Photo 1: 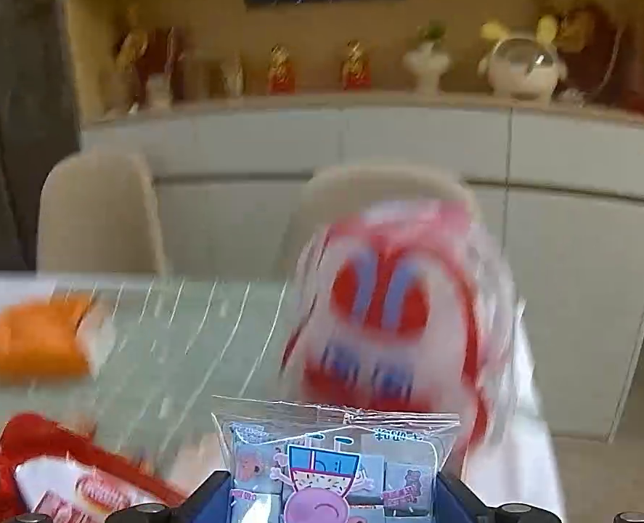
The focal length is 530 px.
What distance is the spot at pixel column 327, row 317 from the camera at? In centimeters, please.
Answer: The spot at pixel column 327, row 317 sits about 45.2 cm away.
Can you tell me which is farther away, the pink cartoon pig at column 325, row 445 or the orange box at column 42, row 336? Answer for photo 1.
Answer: The more distant is the orange box.
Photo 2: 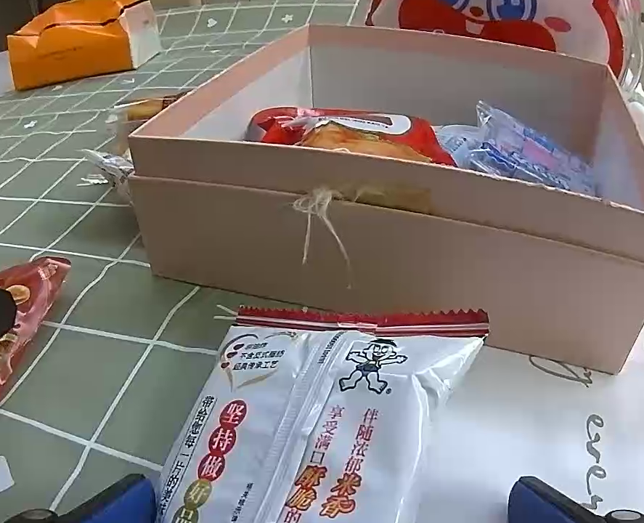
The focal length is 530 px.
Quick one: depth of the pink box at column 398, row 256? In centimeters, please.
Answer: About 17.5 cm.
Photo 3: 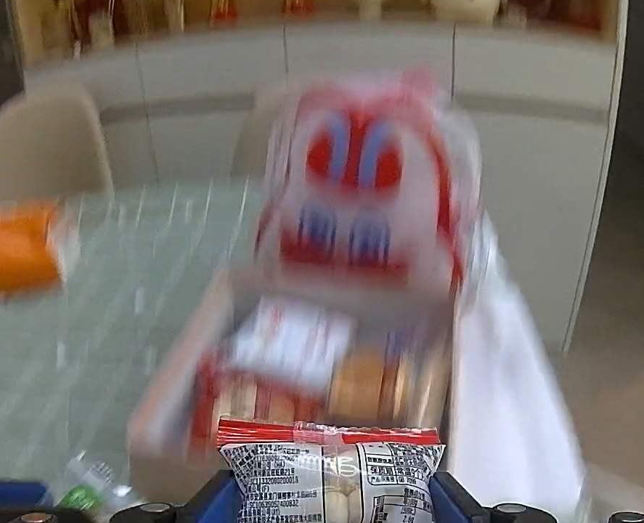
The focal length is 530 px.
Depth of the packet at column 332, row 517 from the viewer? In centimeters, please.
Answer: That's 11.7 cm.
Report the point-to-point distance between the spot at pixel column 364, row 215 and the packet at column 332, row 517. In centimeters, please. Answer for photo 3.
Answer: Roughly 35.0 cm.
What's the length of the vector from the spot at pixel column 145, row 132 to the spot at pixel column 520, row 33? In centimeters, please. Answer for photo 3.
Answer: Straight line: 104.3 cm.
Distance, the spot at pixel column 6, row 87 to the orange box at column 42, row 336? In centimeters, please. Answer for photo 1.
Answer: Around 147.8 cm, point to point.
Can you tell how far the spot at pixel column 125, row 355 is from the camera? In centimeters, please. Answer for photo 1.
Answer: The depth is 64.9 cm.
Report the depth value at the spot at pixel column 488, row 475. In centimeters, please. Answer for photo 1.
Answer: Approximately 41.9 cm.
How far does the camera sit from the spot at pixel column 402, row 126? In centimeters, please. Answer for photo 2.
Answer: Roughly 27.7 cm.
